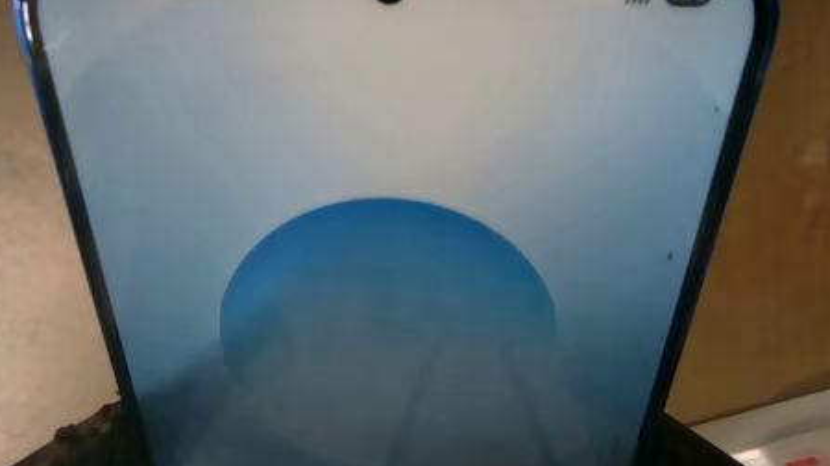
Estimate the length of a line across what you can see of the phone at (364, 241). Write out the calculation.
Real span: about 7.5 cm
Edges: (78, 241), (712, 241)
Apparent span = 712 - 78 = 634 px
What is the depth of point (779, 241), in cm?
24.8
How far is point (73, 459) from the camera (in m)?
0.074
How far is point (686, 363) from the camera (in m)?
0.333
